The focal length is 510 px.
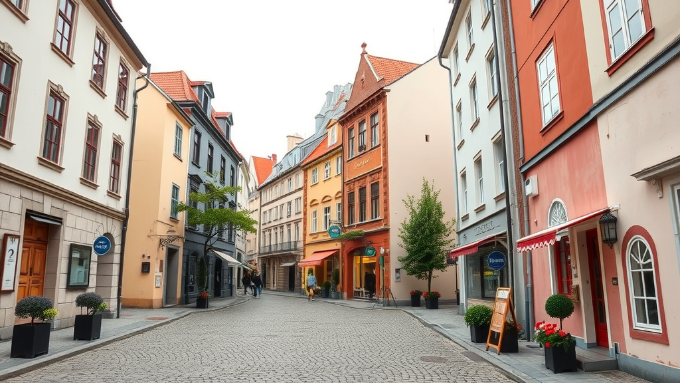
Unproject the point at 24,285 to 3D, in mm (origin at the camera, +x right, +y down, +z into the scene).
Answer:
(-8069, 2401, 13023)

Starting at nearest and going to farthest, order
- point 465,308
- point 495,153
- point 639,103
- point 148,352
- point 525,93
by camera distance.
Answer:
point 639,103 < point 148,352 < point 525,93 < point 495,153 < point 465,308

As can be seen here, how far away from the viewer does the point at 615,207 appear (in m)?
8.10

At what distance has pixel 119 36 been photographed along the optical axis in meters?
17.6

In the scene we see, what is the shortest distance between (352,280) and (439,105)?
39.8ft

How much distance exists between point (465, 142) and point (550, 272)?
9064 millimetres

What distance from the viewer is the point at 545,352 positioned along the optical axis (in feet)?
27.6

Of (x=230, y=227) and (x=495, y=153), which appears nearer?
(x=495, y=153)

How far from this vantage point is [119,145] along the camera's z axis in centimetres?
1845

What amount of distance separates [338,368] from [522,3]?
9965mm

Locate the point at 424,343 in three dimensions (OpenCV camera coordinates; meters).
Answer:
(2.06, 3.68, 12.38)

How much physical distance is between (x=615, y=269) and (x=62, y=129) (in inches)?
541

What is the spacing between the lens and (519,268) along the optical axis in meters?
13.1

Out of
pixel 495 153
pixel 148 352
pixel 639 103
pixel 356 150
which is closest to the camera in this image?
pixel 639 103

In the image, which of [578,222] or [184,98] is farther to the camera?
[184,98]

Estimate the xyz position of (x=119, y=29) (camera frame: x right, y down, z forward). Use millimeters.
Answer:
(-7430, -5458, 17203)

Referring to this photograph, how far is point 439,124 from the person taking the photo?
30156 millimetres

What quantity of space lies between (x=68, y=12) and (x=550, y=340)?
14501mm

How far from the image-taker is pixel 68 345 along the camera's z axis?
36.2ft

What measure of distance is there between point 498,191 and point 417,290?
551 inches

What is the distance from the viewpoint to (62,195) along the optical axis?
1384cm

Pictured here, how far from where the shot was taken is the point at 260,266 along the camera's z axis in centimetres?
5769

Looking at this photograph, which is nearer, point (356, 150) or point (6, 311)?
point (6, 311)
